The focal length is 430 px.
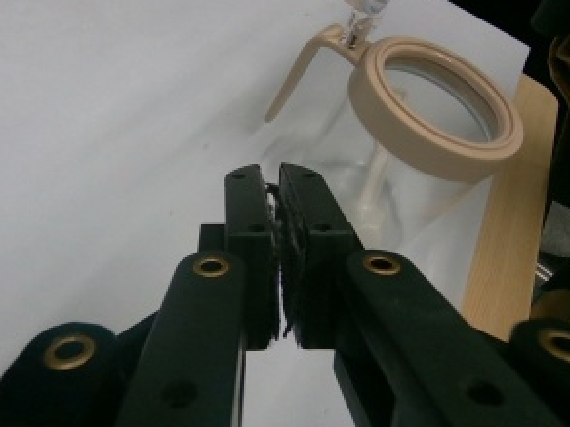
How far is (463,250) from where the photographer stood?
11.42 inches

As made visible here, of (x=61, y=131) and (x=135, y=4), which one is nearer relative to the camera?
(x=61, y=131)

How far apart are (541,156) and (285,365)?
333 mm

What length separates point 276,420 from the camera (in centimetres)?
18.1

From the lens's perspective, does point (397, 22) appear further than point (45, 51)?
Yes

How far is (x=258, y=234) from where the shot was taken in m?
0.084

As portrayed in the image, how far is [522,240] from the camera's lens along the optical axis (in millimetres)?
329

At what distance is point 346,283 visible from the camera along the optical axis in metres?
0.077

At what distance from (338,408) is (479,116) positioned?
0.513ft

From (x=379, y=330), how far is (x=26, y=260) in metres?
0.170

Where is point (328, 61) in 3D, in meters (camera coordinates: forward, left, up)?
(0.362, -0.036, 0.129)

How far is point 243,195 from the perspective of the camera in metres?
0.100

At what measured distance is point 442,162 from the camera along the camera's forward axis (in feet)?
0.596

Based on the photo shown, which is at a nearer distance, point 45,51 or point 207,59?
point 45,51

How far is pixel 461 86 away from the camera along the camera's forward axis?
223 millimetres

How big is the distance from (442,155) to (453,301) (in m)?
0.117

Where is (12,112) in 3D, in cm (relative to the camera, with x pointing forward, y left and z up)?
(21.5, 14.8, 5.5)
